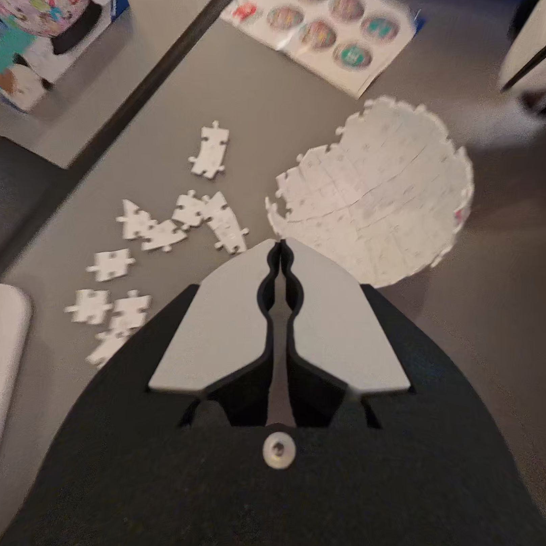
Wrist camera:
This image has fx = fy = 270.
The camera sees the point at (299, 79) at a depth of 0.30 meters.
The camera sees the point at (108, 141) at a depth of 0.29 meters.
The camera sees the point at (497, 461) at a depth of 0.05 meters.
